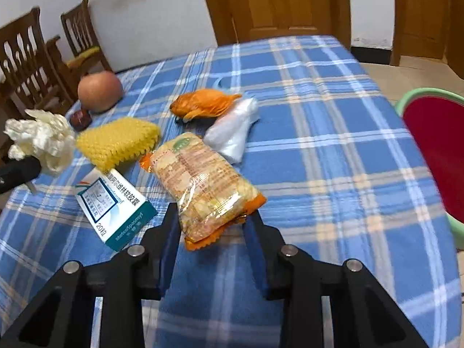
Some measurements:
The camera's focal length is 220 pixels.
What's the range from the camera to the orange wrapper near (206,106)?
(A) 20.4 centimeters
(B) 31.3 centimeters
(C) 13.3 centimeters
(A)
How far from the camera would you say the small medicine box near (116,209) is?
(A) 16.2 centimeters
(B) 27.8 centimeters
(A)
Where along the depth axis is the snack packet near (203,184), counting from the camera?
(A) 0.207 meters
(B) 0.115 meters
(B)
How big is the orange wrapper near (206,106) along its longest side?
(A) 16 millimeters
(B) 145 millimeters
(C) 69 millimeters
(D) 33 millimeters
(C)
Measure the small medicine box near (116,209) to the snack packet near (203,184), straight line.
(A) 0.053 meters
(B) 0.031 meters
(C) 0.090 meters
(C)
